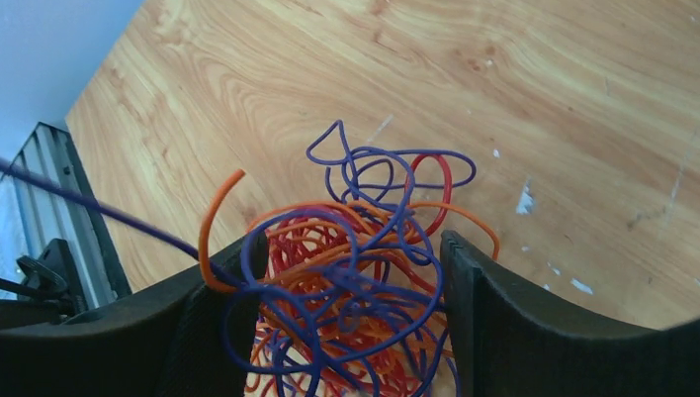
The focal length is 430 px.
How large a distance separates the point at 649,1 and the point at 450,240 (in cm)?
15.2

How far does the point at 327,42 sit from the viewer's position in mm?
290

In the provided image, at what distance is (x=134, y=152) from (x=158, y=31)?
0.453 ft

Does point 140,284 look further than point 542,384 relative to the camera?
Yes

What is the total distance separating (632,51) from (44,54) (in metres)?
0.586

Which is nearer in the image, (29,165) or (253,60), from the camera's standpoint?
(253,60)

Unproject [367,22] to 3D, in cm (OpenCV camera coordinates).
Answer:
(1.2, -11.5, 27.5)

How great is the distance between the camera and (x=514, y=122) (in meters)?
0.200

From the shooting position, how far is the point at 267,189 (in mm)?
282

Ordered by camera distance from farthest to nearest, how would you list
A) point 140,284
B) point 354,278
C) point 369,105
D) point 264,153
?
point 140,284 > point 264,153 > point 369,105 > point 354,278

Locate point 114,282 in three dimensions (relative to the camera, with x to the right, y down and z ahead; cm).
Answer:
(-19.6, 7.0, 36.4)

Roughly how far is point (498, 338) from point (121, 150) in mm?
414

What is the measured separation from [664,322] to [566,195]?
5.9cm

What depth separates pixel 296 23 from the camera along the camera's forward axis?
31.6cm

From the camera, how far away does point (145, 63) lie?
1.420 ft

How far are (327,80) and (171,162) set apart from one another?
16.0 centimetres

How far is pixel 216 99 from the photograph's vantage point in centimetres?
34.6

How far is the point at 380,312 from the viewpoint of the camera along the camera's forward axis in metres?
0.161

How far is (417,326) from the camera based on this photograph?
0.526 ft

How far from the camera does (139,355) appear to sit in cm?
6.9

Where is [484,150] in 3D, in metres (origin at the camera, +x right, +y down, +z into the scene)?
(0.066, -0.023, 0.204)

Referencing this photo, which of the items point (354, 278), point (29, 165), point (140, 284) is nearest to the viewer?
point (354, 278)
